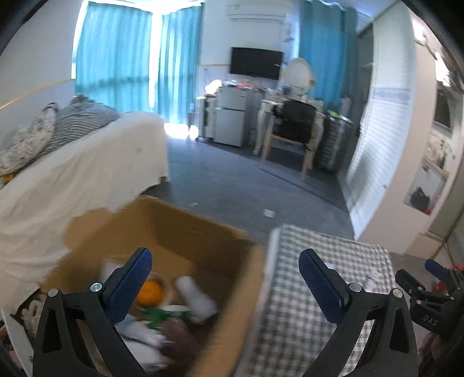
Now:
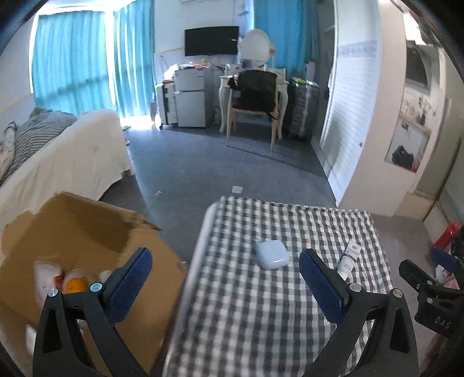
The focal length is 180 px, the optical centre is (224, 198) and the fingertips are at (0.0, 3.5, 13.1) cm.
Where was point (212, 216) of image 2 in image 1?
[277, 239]
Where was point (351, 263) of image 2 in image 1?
[373, 284]
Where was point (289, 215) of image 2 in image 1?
[333, 245]
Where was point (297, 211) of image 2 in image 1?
[338, 242]
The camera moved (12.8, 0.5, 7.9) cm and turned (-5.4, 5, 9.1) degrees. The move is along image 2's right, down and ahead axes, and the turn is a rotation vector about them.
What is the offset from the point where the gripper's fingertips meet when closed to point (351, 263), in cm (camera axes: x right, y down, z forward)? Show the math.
Match in image 1: (373, 284)
Lens distortion: too large to triangulate
Depth by eye ≈ 24.0 cm
Right of the camera ≈ 22.1 cm
Down from the camera ≈ 11.3 cm
From the fingertips = (right, down, depth) − fingertips = (22.1, 11.3, 24.0) − (0.0, 3.5, 13.1) = (22.1, 7.8, 10.9) cm
Between the fingers? no
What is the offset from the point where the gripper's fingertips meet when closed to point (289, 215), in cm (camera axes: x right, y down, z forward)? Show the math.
Match in image 1: (333, 245)
Lens distortion: too large to triangulate
Depth by eye ≈ 34.0 cm
Right of the camera ≈ 12.9 cm
Down from the camera ≈ 3.4 cm
From the fingertips = (right, down, depth) − fingertips = (12.9, 3.4, 34.0) − (0.0, 3.5, 13.1) = (12.9, -0.1, 20.9) cm
Between the fingers? no
